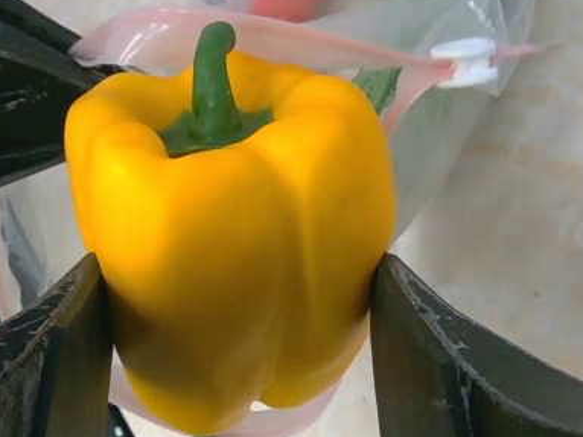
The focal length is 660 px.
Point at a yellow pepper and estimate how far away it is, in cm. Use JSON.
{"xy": [227, 157], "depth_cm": 12.0}
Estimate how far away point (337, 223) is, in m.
0.125
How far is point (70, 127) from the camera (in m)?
0.136
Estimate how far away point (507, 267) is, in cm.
30.3
